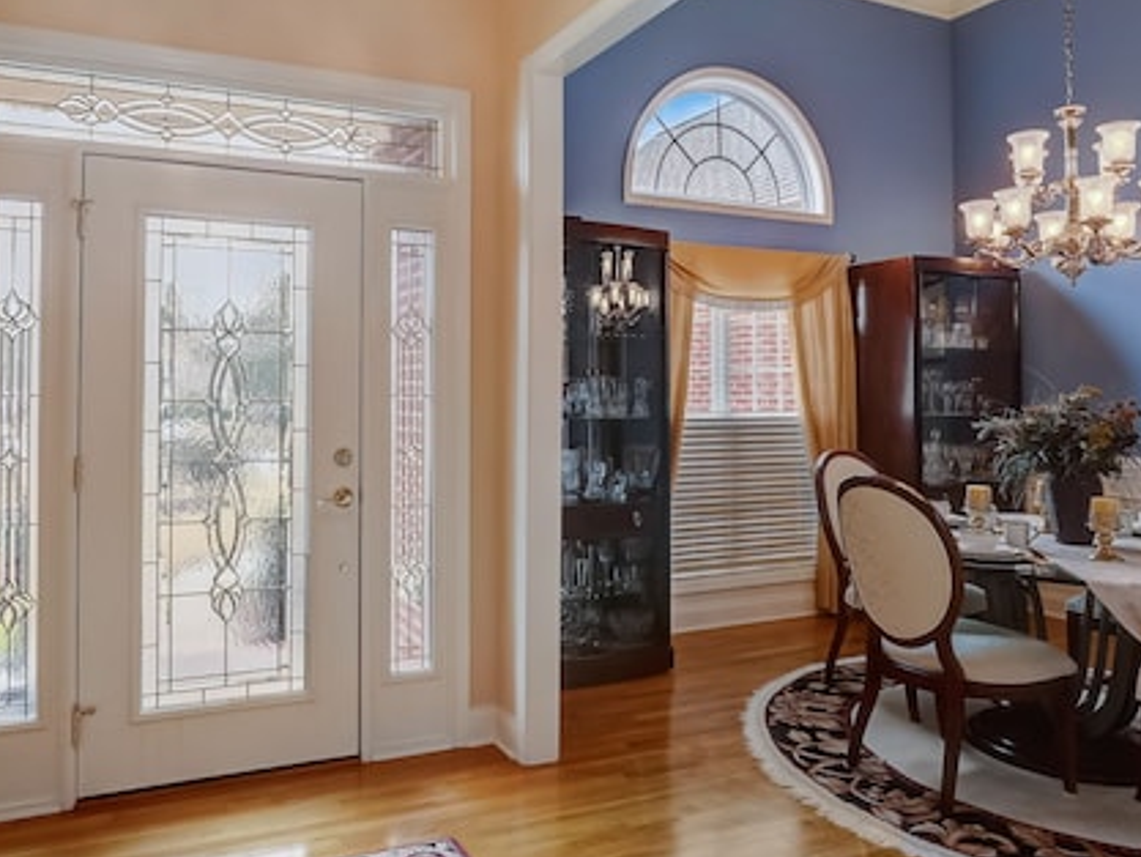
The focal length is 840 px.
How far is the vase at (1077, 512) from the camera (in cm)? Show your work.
Edges: (1075, 471), (1075, 545)
Real size ≈ 28.6 cm
Apparent size = 545 - 471 = 74 px
Depth = focal length * real size / apparent size = 840 * 28.6 / 74 = 324.6 cm
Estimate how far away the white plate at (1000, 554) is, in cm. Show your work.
Edges: (959, 552), (1031, 554)
Real size ≈ 26.2 cm
Apparent size = sqrt((1031 - 959)^2 + (554 - 552)^2) = 72 px
Depth = focal length * real size / apparent size = 840 * 26.2 / 72 = 305.7 cm
